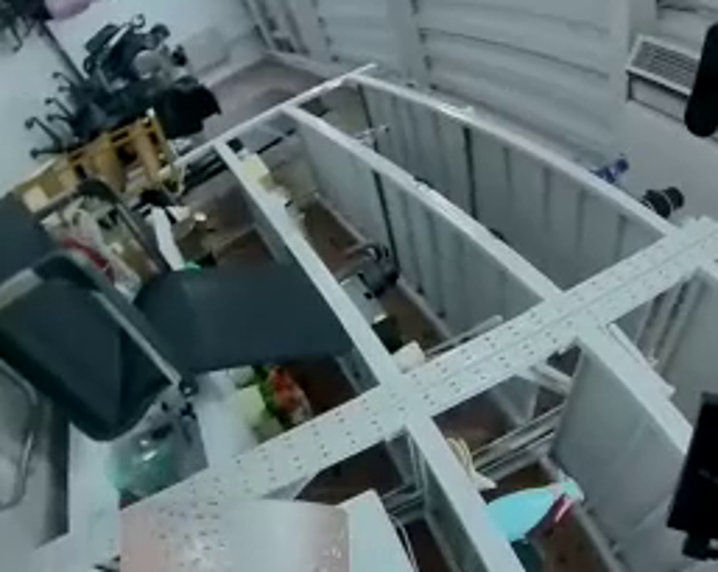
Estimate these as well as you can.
For the point at 551,537 and the point at 526,506, which is farther from the camera?
Answer:
point at 551,537
the depth at the point at 121,118, in cm? No need to be exact. Leave out the unit.
Answer:
246
how far is it the point at 227,193 to the point at 613,470
Give it in cm. No need to be exact. Leave out the unit.
Answer:
302
How far does the point at 613,470 lie from the point of view of this shot, in cm? No need to be exact. Leave out the unit.
Answer:
98
how far away is the point at 543,411 from the camera in this shot
Give it in cm. No need to be exact. Leave out the unit.
Answer:
135
